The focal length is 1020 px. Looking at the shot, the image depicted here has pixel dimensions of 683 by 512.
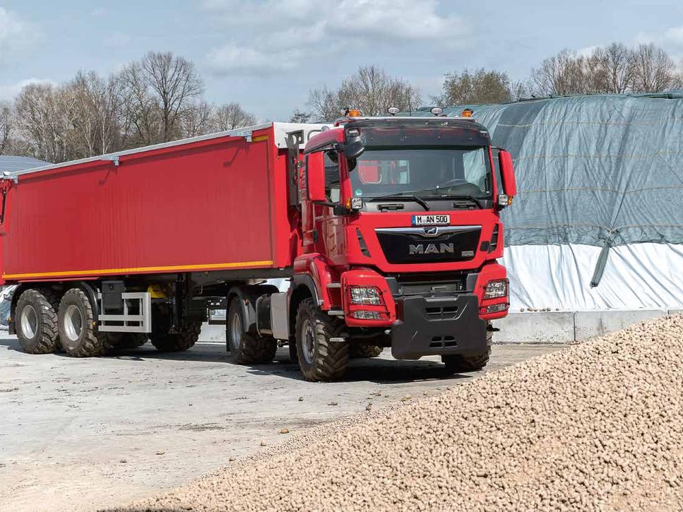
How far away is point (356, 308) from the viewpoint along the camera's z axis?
502 inches

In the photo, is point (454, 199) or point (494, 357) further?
point (494, 357)

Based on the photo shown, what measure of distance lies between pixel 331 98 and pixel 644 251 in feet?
184

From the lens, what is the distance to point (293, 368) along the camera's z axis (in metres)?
15.9

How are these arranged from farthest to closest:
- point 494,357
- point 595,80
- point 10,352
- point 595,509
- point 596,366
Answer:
point 595,80 > point 10,352 > point 494,357 > point 596,366 > point 595,509

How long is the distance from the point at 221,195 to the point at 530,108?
506 inches

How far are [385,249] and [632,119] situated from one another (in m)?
14.5

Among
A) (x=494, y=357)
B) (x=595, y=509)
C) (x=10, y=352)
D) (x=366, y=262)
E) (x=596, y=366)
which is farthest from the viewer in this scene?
(x=10, y=352)

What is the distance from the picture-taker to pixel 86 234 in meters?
19.6

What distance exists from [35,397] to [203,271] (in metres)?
4.15

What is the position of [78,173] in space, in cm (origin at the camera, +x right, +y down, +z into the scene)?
(-514, -162, 1988)

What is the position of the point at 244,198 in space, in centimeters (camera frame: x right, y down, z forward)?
(-149, -88, 1564)

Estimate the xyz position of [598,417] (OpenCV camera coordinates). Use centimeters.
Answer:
(171, 107, 681)

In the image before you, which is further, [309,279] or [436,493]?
[309,279]

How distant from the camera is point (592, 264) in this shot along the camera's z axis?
76.6 feet

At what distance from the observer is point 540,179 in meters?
25.4

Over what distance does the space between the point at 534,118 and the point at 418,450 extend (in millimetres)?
20265

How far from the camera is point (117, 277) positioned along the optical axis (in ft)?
62.6

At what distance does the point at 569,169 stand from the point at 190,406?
50.9 ft

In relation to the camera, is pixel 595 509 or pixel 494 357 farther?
pixel 494 357

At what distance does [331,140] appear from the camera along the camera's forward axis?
1308 cm

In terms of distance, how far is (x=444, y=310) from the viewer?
1299 cm

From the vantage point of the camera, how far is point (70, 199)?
20.1 meters
